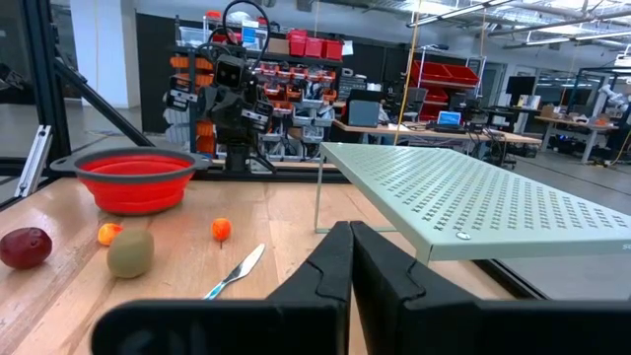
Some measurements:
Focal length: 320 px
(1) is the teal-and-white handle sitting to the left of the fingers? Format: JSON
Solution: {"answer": true}
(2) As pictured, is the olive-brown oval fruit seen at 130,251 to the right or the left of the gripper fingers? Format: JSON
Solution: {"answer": "left"}
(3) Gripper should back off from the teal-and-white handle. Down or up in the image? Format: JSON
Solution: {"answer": "up"}
